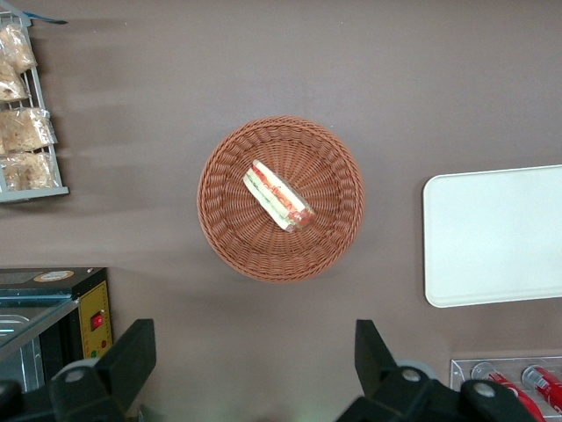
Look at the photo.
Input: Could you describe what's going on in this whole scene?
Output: A grey surface is seen from above, with a wrapped sandwich in a round woven basket at the centre. Around it are a rack of bagged bread, a black and yellow appliance with a glass front, a blank white tray and some red cans in a clear container. Two dark gripper parts reach in from the bottom edge.
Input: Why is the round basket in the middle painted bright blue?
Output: The round basket isn't blue; it's a reddish-brown woven one.
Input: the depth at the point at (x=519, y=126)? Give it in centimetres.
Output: Roughly 60.9 cm
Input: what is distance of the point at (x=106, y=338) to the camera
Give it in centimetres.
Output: Roughly 65.5 cm
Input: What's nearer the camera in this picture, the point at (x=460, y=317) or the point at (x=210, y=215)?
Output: The point at (x=210, y=215)
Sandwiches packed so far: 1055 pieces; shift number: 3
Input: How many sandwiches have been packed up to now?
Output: So far, 1055 pieces have been packed.
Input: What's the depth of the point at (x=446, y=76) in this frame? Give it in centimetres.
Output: Roughly 59.5 cm
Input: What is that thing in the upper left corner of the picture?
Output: It's a grey rack holding clear bags of what looks like bread.
